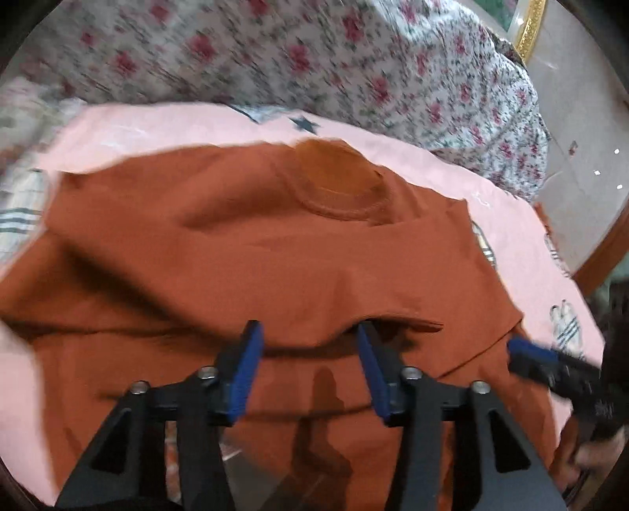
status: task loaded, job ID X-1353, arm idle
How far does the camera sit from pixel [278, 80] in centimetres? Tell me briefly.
I'd say 27.5 centimeters.
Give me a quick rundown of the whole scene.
A rust-colored sweatshirt lies partly folded on a pink printed sheet, with a floral fabric bunched up behind it. Two black gripper jaws with blue pads reach in from the bottom, and another black and blue gripper is visible at the right edge. A hand is partly visible at the lower right.
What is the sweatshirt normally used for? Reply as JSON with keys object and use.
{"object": "sweatshirt", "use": "worn on the upper body for warmth"}
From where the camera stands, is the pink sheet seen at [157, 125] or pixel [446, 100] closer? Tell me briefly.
The closer one is the pink sheet seen at [157, 125].
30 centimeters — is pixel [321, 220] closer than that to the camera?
Yes
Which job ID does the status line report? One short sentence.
The job ID is X-1353.
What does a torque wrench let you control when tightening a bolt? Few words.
The tightening torque applied
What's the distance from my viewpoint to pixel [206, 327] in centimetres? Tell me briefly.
12.2 centimeters, roughly.
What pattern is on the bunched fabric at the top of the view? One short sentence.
It has a print of small pink and red flowers on a pale background.
